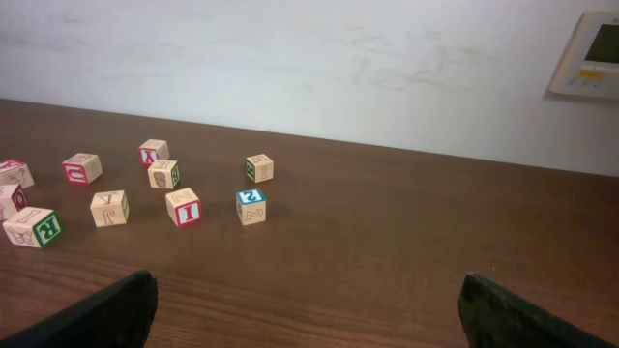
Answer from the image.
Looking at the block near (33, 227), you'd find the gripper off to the right in this shot.
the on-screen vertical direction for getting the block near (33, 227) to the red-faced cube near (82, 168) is up
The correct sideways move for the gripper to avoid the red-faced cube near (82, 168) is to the right.
